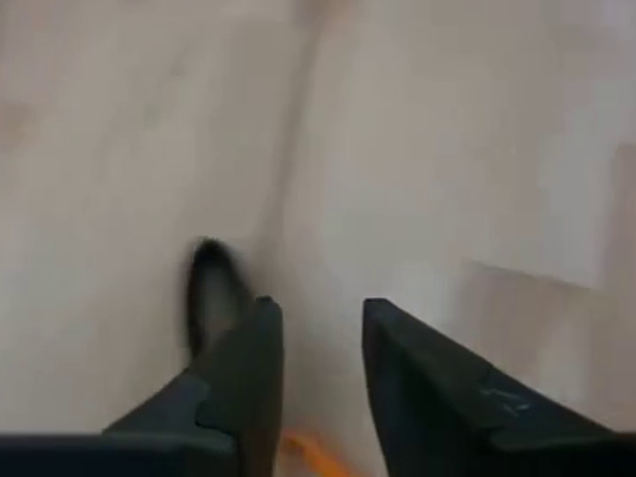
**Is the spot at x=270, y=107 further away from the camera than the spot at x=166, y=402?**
Yes

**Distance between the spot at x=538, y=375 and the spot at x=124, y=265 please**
About 12.5 cm

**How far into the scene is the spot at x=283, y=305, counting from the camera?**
About 16.0 cm

